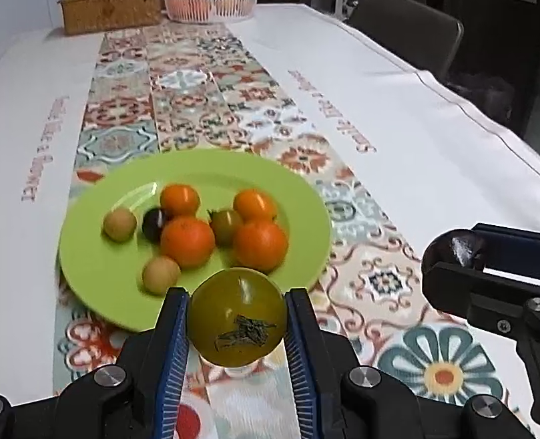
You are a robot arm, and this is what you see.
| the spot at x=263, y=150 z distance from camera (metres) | 0.45 |
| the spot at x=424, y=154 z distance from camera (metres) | 0.46 |
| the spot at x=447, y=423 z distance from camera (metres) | 0.07 |
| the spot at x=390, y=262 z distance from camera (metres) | 0.33 |
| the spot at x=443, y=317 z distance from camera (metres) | 0.28 |
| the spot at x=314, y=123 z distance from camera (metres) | 0.50 |
